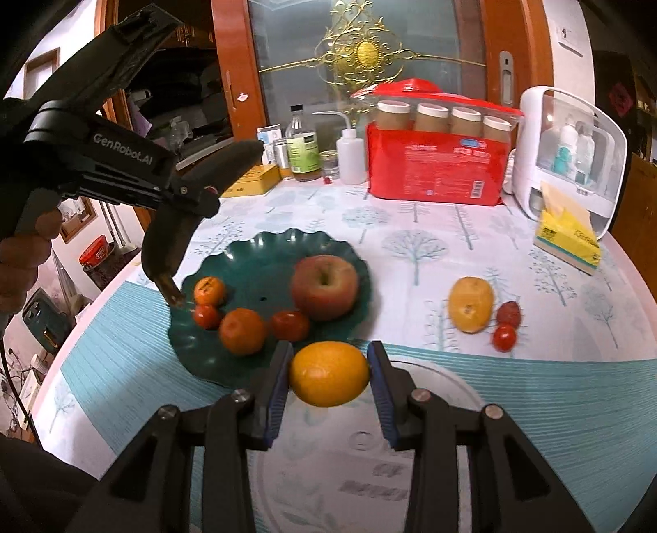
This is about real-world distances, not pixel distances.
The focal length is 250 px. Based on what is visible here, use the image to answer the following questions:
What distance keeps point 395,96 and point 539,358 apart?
0.43m

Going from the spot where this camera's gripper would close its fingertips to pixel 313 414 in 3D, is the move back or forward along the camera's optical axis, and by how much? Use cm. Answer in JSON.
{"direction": "forward", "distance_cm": 6.0}

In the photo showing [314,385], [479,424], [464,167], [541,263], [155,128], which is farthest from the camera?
[155,128]

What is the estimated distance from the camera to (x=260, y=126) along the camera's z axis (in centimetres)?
60.9

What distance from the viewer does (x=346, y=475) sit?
14.8cm

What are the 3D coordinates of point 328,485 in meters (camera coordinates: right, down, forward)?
(-0.001, 0.152, 0.143)

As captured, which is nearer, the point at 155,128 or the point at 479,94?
the point at 479,94

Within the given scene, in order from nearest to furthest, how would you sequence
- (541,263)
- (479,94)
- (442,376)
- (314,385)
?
1. (314,385)
2. (442,376)
3. (541,263)
4. (479,94)

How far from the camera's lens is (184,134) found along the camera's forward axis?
1246mm

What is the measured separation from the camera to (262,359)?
227mm

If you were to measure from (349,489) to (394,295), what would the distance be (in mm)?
207

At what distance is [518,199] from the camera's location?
1.369ft

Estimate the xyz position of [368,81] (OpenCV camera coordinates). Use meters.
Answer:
(0.096, -0.498, 0.469)

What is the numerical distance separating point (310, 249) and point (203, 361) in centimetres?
20.0

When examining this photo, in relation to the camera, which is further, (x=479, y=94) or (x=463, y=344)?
(x=479, y=94)

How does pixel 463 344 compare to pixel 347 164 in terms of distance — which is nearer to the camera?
pixel 463 344

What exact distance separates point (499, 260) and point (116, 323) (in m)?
0.59

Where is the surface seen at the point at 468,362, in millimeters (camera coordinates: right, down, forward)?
(133, 76, 205)

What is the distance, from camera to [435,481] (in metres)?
0.04

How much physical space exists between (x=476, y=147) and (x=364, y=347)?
0.39m

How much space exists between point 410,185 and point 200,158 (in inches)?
57.09

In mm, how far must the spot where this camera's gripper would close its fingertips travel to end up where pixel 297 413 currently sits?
101

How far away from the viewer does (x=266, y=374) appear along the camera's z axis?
91mm

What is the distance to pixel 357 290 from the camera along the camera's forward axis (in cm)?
23.9

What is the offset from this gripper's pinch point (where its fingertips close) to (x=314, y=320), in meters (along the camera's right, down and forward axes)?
(-0.017, 0.003, 0.127)

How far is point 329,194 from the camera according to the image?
514 millimetres

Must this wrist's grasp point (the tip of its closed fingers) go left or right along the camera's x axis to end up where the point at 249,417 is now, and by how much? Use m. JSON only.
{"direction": "left", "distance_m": 0.027}
